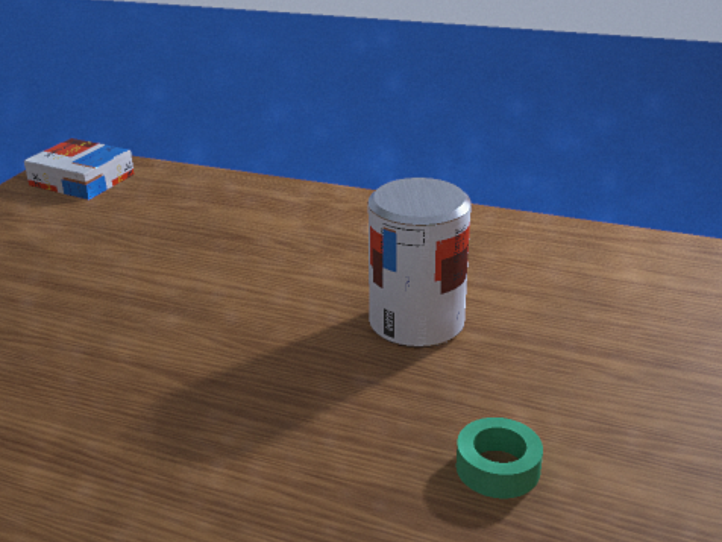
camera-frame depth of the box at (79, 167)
88 centimetres

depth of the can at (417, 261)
60 centimetres

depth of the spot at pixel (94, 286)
73 centimetres

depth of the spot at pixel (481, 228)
81 centimetres

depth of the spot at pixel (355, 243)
79 centimetres

